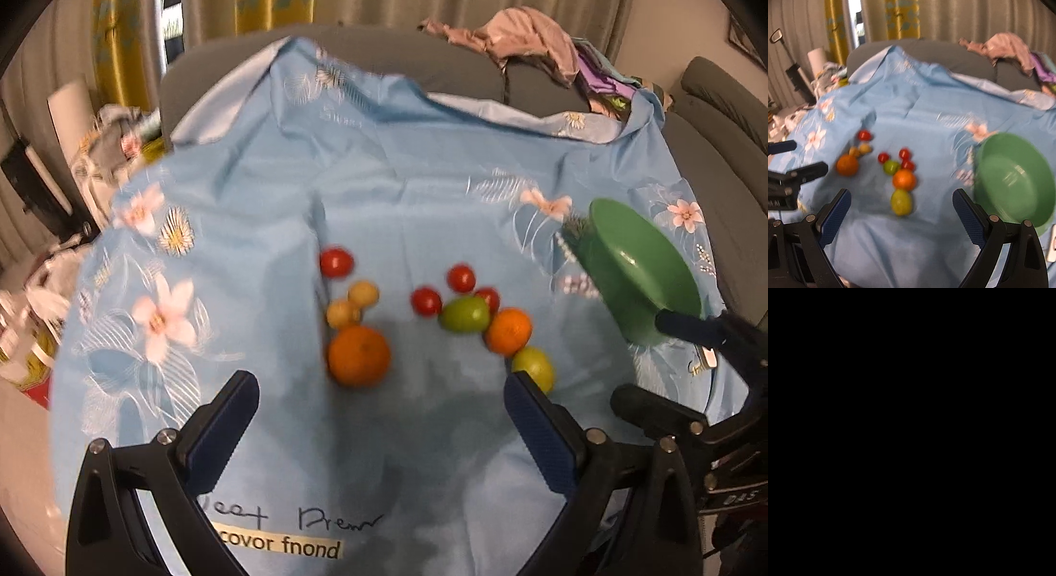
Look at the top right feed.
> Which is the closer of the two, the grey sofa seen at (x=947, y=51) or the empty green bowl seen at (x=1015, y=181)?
empty green bowl
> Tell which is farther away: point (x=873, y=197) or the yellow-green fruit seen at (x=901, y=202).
point (x=873, y=197)
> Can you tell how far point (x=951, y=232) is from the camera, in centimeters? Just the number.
16.4
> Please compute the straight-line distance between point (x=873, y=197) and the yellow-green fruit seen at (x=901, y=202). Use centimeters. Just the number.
6.5
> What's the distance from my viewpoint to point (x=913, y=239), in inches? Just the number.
6.9
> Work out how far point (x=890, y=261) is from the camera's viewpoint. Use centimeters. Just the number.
15.1
